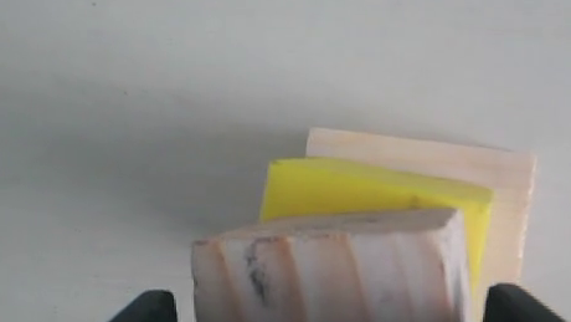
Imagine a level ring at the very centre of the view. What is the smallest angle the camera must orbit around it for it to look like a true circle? 20 degrees
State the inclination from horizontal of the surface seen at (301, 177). 20 degrees
